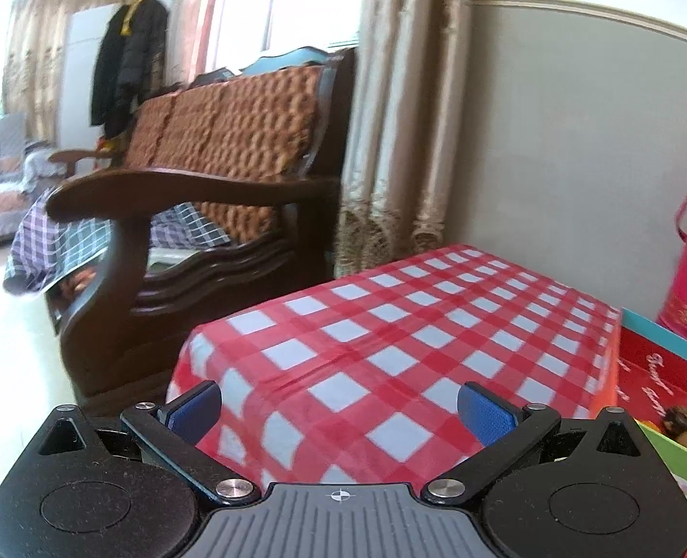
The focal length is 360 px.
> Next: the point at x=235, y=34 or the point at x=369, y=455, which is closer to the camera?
The point at x=369, y=455.
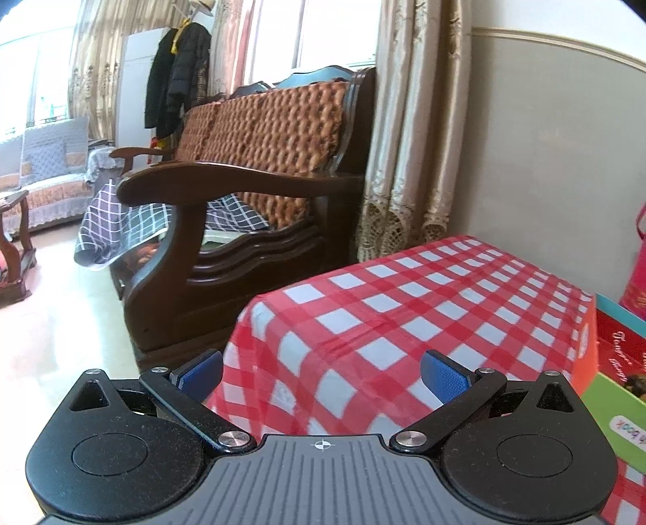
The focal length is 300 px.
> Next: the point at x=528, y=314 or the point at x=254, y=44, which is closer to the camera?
The point at x=528, y=314.
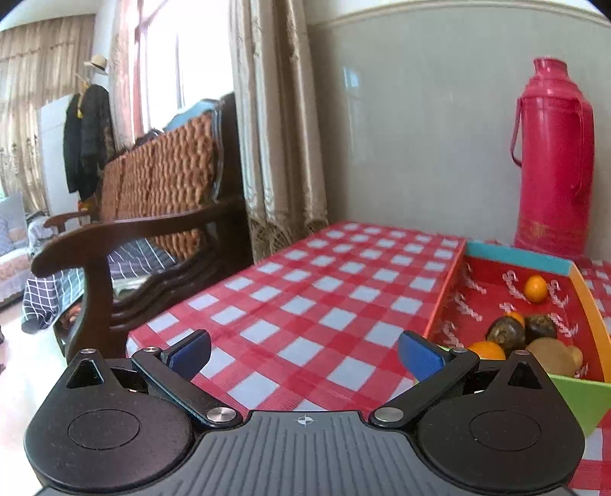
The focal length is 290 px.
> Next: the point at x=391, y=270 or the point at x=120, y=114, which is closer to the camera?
The point at x=391, y=270.
